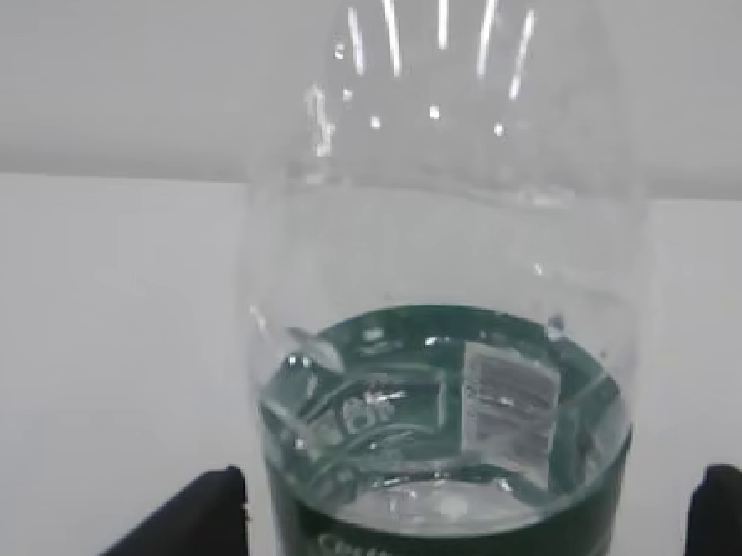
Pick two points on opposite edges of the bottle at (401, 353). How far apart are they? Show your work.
Real size: about 12.9 cm
Edge pixels: (250, 353), (635, 353)
Apparent size = 635 - 250 = 385 px
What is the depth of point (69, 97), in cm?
37.8
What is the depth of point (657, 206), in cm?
37.4
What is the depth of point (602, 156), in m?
0.394
